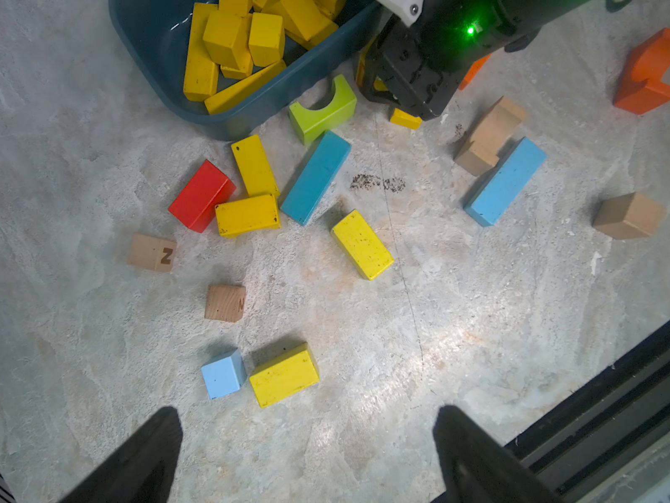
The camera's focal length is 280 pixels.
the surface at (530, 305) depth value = 11.9 inches.
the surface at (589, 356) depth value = 12.0 inches.
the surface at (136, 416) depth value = 10.3 inches.
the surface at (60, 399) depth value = 10.1 inches.
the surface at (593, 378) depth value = 12.0 inches.
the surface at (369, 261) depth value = 10.3 inches.
